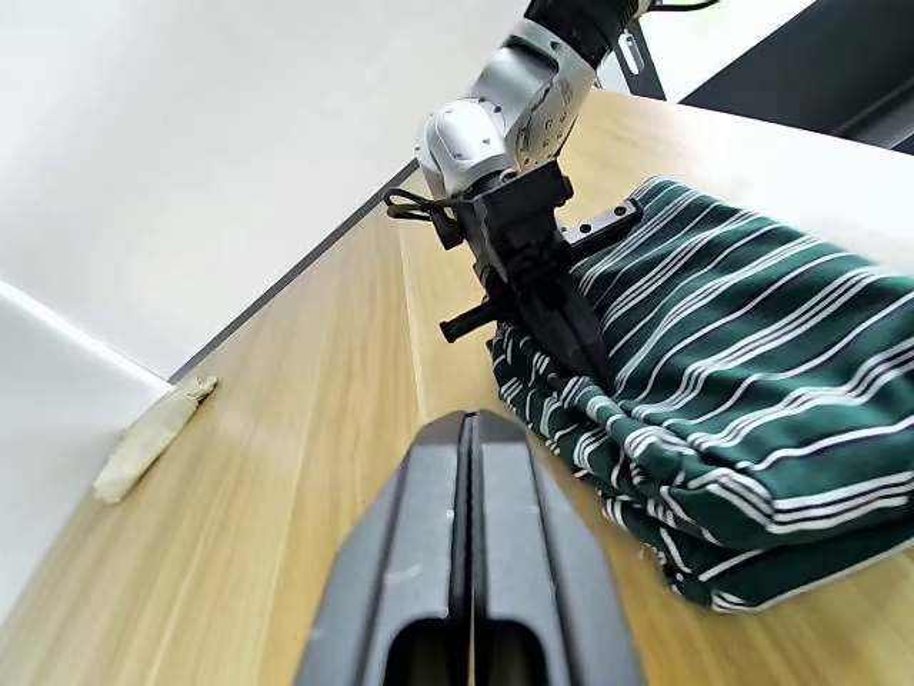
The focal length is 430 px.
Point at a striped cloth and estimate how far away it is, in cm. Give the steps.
Location: (747, 443)
Edge pixels: (608, 517), (882, 269)
Apparent span = √((882 - 608)² + (517 - 269)²) = 370 px
Real span ≈ 14.6 cm
Distance = focal length · real span / apparent span = 430 · 14.6 / 370 = 17.0 cm
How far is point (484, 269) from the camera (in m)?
0.263
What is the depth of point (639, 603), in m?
0.161
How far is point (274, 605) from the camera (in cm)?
28.4
